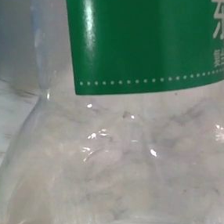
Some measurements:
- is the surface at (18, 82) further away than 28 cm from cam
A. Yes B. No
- B. No
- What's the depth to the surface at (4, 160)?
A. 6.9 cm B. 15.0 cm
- B. 15.0 cm
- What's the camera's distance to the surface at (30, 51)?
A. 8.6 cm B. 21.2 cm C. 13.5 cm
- C. 13.5 cm
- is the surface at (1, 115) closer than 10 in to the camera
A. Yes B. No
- A. Yes
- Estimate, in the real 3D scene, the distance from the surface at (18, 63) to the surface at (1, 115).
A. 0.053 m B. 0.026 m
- B. 0.026 m
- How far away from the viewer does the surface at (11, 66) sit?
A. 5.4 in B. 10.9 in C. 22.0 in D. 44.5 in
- A. 5.4 in
